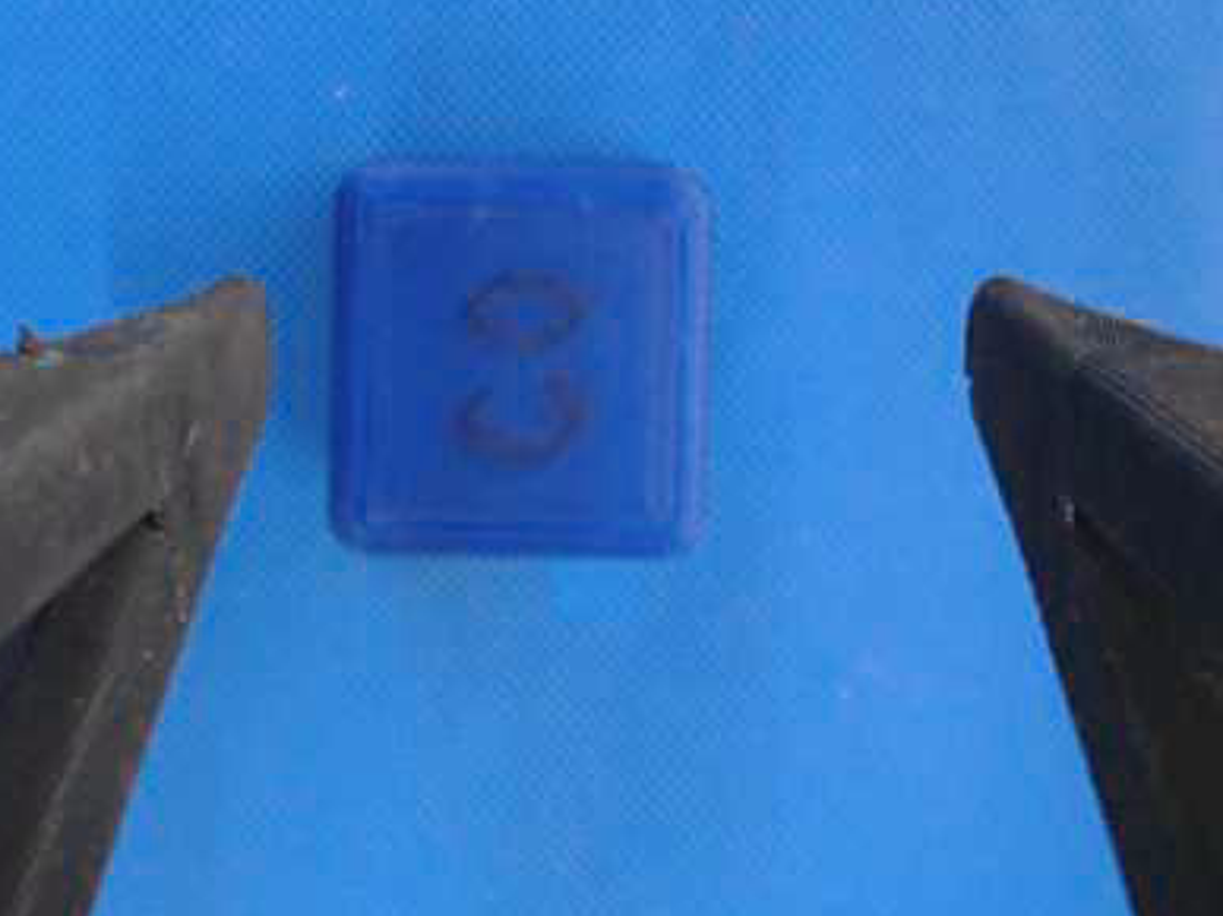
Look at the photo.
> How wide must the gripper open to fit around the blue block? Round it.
4 cm
